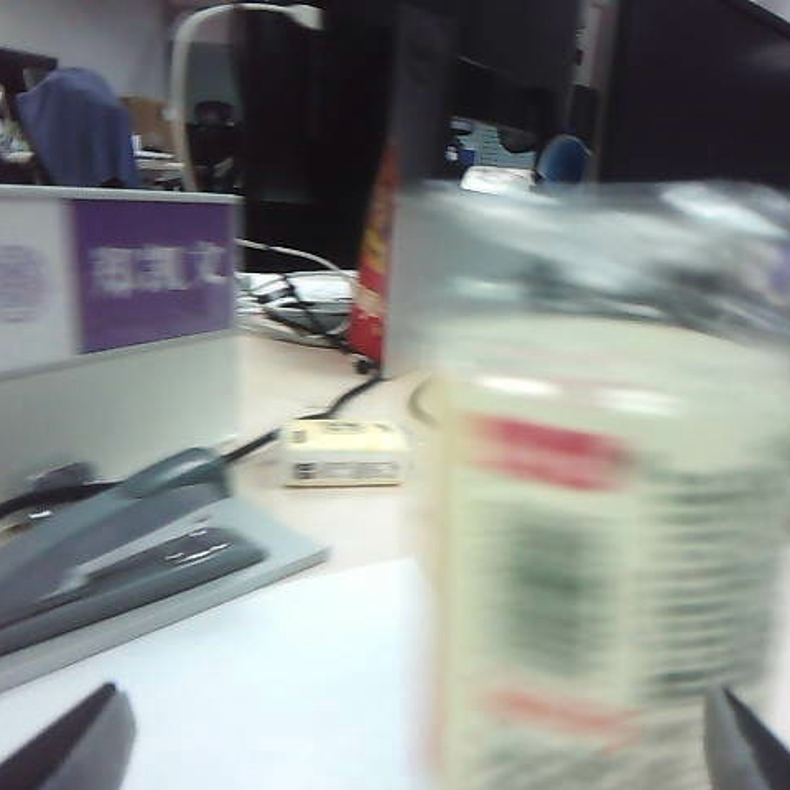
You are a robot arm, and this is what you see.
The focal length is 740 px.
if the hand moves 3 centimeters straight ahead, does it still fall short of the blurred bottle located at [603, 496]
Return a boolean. false
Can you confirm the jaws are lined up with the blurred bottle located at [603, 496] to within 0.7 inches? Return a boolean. false
